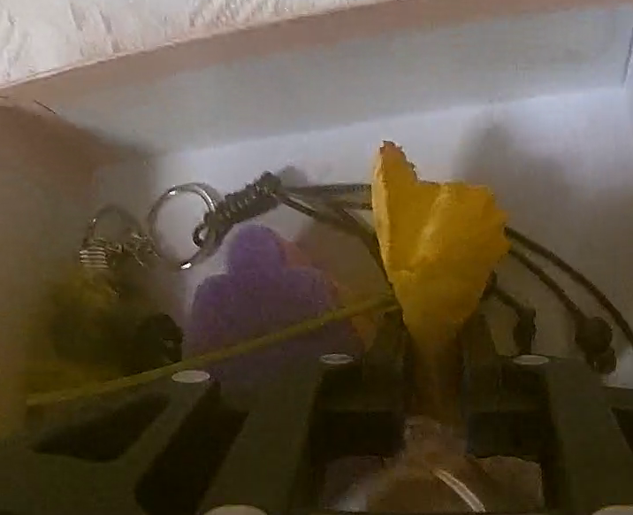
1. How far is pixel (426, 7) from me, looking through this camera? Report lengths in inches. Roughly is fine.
Looks like 6 in.
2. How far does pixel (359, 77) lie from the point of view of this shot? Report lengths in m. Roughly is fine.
Around 0.18 m.
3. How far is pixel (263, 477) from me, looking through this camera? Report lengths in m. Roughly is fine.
0.07 m, roughly.
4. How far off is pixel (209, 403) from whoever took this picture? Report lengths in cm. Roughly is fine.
Pixel (209, 403) sits about 9 cm away.
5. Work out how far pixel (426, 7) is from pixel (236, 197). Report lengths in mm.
It comes to 91 mm.
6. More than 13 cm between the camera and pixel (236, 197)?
yes
